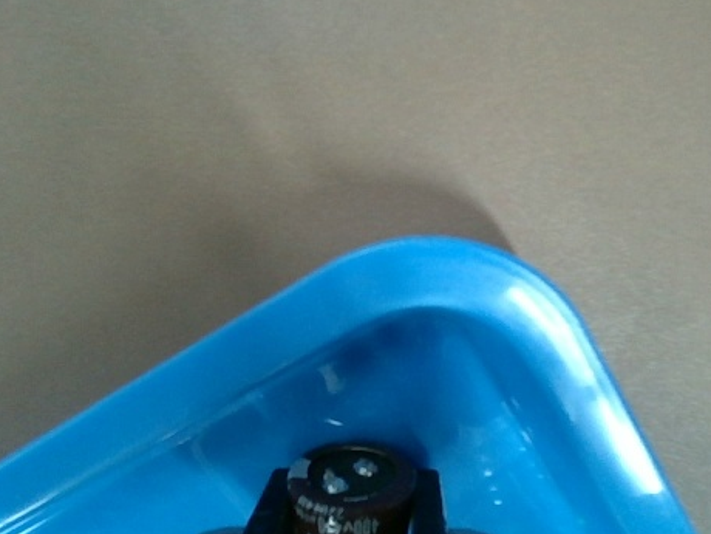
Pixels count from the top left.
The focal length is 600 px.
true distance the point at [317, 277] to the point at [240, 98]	5.0 cm
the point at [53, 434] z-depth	12.7 cm
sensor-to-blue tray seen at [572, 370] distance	11.5 cm
